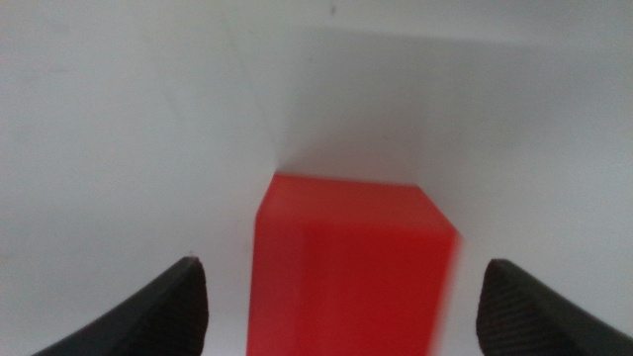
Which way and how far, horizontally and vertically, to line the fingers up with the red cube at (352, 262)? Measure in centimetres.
0.4 cm right, 1.2 cm up.
